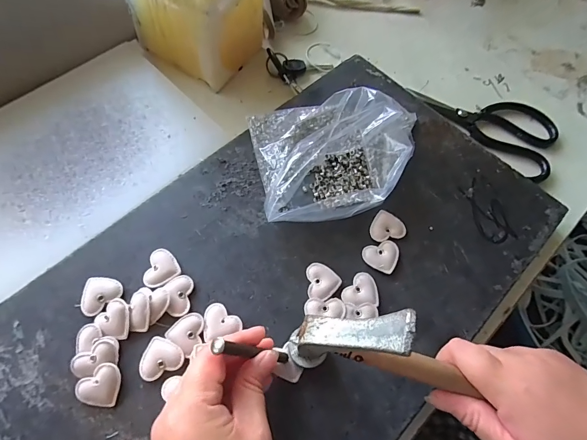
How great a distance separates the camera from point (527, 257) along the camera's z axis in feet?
1.12

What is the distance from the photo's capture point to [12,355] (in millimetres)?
281

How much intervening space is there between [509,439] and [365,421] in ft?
0.33

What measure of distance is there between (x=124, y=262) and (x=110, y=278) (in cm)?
1.8

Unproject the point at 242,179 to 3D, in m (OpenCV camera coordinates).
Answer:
(-0.052, -0.041, 0.359)

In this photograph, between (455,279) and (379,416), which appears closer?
(379,416)

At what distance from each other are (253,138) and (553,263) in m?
0.59

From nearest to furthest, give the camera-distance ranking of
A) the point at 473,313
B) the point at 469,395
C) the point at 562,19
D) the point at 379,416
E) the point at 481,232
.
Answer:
the point at 469,395
the point at 379,416
the point at 473,313
the point at 481,232
the point at 562,19

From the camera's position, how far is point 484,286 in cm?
32.7

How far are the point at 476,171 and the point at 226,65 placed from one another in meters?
0.31

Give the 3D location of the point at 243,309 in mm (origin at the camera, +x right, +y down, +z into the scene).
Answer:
(-43, 78, 306)

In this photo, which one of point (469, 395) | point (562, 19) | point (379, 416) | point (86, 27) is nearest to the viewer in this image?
point (469, 395)

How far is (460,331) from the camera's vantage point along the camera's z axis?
12.18 inches

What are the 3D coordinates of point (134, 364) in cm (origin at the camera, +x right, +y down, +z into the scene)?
(-12.6, 11.5, 28.1)

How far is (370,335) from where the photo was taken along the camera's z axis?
185 mm

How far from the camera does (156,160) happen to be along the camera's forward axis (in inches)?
14.43

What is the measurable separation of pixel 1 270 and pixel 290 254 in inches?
9.99

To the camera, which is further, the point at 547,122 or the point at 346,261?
the point at 547,122

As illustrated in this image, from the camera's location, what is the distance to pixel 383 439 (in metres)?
0.27

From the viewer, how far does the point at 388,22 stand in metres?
0.50

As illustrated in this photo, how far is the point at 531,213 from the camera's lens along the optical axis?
359 mm

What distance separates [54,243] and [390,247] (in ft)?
1.02

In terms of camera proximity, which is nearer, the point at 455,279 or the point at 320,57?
the point at 455,279
